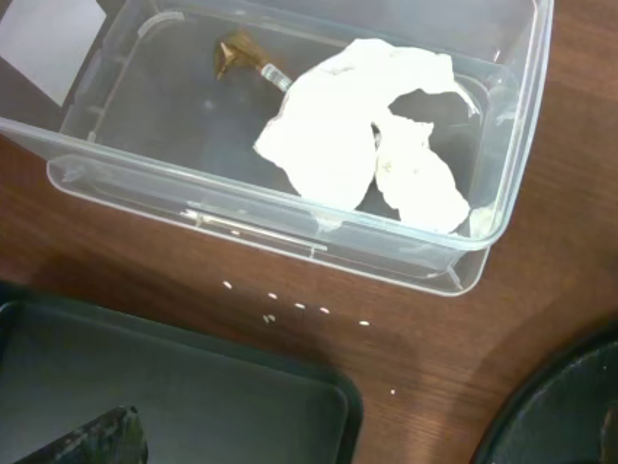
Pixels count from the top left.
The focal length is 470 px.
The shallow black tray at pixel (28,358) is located 0.321 m from the end effector's fingertips.
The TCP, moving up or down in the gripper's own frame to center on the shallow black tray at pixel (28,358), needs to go 0.124 m down.
